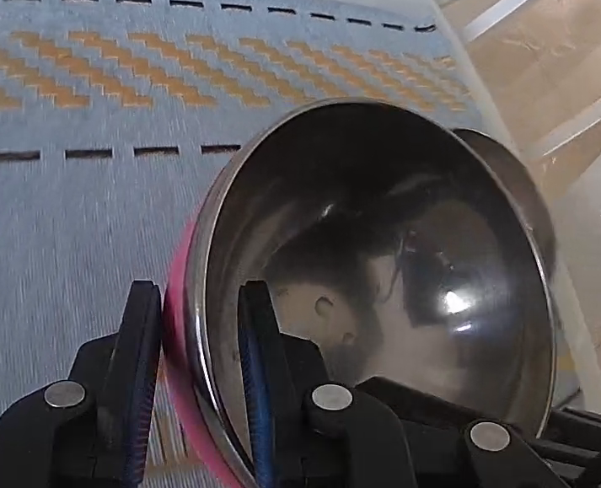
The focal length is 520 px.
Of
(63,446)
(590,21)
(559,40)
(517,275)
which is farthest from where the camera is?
(590,21)

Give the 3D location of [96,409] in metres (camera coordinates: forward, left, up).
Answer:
(0.076, 0.031, -0.028)

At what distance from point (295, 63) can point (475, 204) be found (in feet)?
0.773

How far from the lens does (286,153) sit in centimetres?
14.2

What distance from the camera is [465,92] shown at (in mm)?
451

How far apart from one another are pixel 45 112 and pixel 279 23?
199 mm

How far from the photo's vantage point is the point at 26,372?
0.206 m

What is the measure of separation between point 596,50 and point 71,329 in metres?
4.427

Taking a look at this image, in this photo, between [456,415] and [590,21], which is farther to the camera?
[590,21]

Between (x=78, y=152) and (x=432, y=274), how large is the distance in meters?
0.193

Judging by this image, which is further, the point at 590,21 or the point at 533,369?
the point at 590,21

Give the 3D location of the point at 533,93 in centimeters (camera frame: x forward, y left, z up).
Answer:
(269.3, -137.6, 79.8)

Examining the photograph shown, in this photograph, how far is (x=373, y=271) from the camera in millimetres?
184

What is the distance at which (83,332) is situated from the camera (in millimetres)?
226

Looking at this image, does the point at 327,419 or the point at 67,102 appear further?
the point at 67,102

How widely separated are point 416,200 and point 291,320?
58 millimetres

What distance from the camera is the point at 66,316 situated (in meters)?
0.225

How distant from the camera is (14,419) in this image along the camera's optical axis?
69mm

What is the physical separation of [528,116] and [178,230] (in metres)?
2.657

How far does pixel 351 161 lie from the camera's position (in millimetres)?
160

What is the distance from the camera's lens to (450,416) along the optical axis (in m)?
0.134

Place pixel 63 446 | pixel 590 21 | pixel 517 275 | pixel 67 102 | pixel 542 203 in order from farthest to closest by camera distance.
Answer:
1. pixel 590 21
2. pixel 542 203
3. pixel 67 102
4. pixel 517 275
5. pixel 63 446

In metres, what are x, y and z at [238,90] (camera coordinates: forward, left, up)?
(0.326, 0.039, 0.100)
